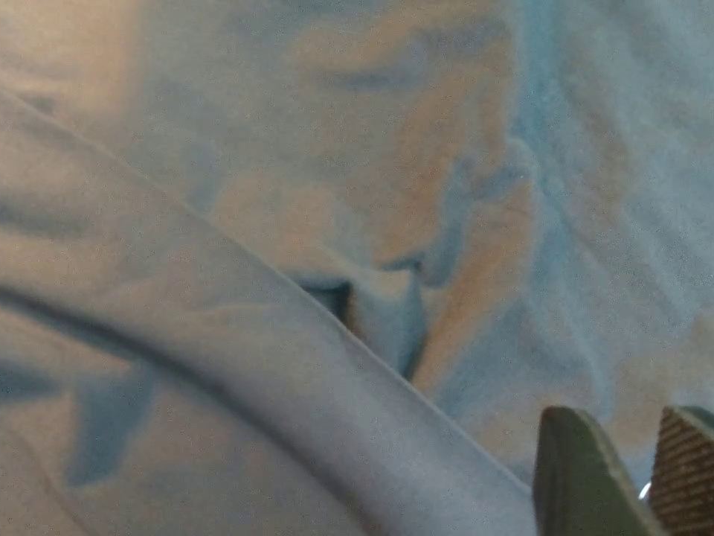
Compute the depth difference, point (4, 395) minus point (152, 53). -4.5 cm
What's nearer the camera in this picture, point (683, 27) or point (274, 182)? Point (274, 182)
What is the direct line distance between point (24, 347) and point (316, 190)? 10.9 cm
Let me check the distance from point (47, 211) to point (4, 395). 6.3 cm
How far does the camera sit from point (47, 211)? 23.9 cm
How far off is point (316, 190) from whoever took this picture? 24.5 cm
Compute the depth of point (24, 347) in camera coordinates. 22.5 cm
